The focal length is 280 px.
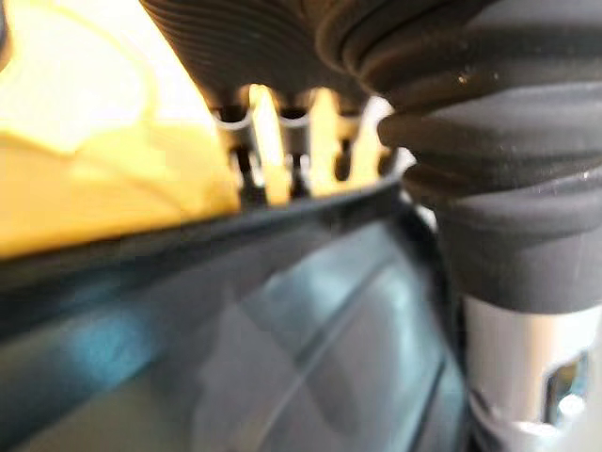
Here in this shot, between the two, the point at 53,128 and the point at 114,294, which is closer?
the point at 114,294

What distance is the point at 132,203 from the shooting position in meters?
0.109

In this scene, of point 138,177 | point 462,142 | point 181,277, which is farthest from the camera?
point 138,177

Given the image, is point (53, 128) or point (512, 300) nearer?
point (512, 300)

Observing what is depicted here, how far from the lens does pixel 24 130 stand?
0.311 feet

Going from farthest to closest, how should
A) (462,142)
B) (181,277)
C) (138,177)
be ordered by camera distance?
(138,177)
(181,277)
(462,142)

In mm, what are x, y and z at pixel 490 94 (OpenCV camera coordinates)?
(32, -24, 50)

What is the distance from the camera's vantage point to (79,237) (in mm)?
97

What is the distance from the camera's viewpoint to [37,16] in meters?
0.102

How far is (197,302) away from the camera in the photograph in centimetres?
8.4

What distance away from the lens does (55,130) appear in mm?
100

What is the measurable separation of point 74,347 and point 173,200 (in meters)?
0.068

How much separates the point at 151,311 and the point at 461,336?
0.076 metres

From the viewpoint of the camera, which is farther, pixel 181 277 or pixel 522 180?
pixel 181 277

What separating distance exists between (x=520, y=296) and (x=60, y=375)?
9.8 centimetres

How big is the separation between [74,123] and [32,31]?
0.120 feet

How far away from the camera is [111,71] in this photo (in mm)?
114

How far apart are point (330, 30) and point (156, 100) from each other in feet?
0.322

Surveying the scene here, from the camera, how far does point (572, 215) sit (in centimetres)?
4.9

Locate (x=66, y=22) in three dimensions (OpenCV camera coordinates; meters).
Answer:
(-0.094, -0.081, 0.107)

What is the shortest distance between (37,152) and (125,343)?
77 millimetres

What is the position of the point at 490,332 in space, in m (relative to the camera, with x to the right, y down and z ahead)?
(0.032, 0.018, 0.051)

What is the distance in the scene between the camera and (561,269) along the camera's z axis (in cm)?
5.5
